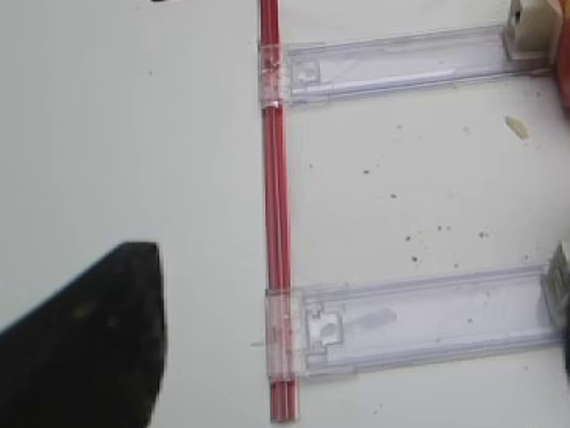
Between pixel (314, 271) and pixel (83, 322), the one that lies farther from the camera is pixel (314, 271).
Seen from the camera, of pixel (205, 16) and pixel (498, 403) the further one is pixel (205, 16).
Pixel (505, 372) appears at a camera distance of 32.1 cm.
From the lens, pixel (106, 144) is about 40.3 cm away.
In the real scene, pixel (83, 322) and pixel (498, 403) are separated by 25.5 cm, point to point.
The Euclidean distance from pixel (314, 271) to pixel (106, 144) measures 13.1 cm.
